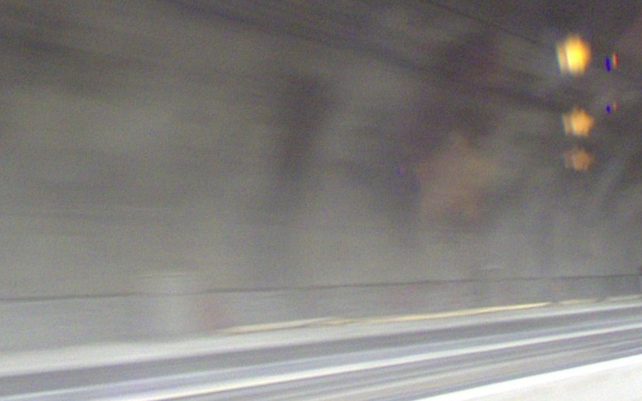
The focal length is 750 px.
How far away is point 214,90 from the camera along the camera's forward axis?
12249mm

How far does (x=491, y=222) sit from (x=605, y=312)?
132 inches

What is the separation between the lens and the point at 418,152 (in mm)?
16688

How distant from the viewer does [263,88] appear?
1289 centimetres

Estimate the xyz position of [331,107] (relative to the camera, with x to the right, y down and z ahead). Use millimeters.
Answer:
(160, -1660, 14238)

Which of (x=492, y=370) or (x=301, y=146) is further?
(x=301, y=146)

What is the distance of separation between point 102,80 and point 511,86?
10.0 meters

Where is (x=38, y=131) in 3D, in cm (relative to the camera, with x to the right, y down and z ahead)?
(-406, -96, 1040)

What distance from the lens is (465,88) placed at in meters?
16.5

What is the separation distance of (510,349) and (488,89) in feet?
23.6

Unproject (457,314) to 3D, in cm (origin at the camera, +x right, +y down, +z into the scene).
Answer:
(294, 242, 1666)

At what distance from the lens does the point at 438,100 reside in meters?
16.2

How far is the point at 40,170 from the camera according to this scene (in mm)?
10579

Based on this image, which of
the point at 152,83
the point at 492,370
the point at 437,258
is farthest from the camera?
the point at 437,258

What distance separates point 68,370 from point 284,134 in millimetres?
6465

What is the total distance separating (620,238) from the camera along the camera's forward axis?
82.4 feet

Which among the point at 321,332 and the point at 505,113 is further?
the point at 505,113

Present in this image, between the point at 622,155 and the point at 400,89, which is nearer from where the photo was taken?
the point at 400,89

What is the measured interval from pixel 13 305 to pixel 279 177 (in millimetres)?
5564

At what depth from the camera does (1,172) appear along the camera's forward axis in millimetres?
10120

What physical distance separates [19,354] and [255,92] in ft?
19.0

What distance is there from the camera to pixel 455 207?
60.2 ft

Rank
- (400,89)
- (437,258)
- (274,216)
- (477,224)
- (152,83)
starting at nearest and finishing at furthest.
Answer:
(152,83) < (274,216) < (400,89) < (437,258) < (477,224)
